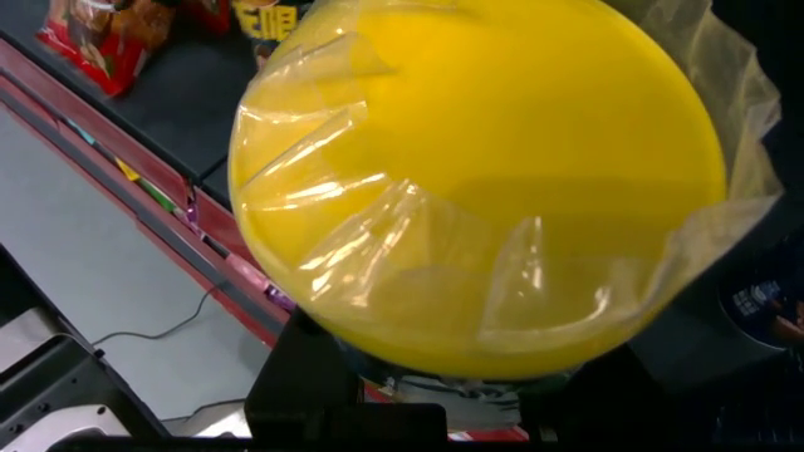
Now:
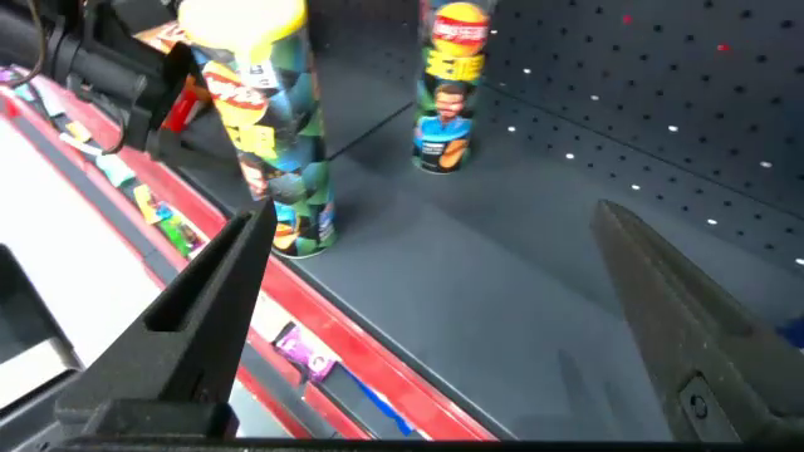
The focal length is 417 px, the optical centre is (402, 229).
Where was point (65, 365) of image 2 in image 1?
[53, 332]
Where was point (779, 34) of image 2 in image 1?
out of view
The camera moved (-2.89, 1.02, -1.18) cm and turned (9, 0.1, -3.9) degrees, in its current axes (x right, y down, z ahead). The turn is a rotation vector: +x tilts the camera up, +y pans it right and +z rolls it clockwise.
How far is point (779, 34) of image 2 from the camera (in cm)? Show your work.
In image 1: out of view, so can't triangulate
Depth ≈ 28.8 cm
